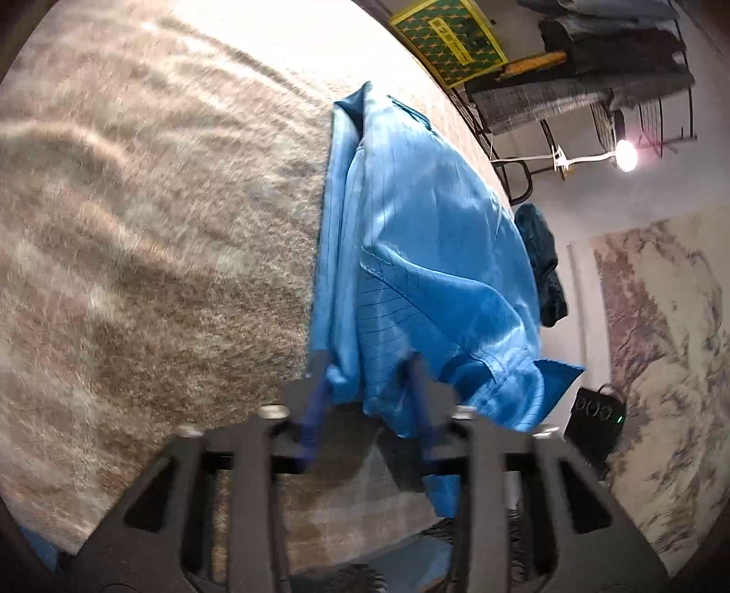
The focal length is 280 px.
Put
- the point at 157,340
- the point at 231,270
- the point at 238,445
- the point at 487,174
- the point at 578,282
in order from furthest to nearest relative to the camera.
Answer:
1. the point at 578,282
2. the point at 487,174
3. the point at 231,270
4. the point at 157,340
5. the point at 238,445

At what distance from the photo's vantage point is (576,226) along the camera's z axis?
4.222 ft

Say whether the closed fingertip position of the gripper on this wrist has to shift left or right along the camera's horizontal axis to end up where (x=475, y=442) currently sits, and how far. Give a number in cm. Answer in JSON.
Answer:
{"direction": "right", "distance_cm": 3.0}

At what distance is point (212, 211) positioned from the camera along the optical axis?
0.117m

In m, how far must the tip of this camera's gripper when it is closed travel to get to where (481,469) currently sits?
0.082

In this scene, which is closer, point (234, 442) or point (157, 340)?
point (234, 442)

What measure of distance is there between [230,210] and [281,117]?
0.279 ft

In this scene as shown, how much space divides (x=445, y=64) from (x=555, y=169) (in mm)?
652

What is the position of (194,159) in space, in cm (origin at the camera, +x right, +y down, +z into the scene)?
(-8.5, -6.6, 11.1)

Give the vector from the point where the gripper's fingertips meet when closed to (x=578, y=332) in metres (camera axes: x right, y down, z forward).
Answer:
(1.050, 0.170, 0.952)

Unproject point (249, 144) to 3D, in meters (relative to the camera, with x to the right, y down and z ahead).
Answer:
(-0.066, -0.084, 0.137)

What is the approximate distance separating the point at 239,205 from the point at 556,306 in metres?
0.794

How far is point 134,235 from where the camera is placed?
88 mm

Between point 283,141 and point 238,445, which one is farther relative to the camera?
point 283,141

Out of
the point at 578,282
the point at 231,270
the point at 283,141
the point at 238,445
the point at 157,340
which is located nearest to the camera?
the point at 238,445

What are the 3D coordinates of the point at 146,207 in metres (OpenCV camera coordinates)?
(-0.096, -0.036, 0.092)

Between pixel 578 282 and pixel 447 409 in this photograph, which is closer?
pixel 447 409

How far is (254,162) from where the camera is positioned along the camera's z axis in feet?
0.453

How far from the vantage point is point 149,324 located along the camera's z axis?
0.089m

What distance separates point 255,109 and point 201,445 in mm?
180

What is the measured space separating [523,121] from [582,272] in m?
0.865

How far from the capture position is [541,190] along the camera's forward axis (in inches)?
61.52

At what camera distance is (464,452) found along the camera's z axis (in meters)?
0.064

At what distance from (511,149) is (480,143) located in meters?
0.592

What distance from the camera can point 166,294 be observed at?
96 mm

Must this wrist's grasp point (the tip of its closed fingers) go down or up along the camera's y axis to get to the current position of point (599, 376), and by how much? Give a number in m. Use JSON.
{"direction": "down", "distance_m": 0.360}

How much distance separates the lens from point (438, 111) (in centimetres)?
37.8
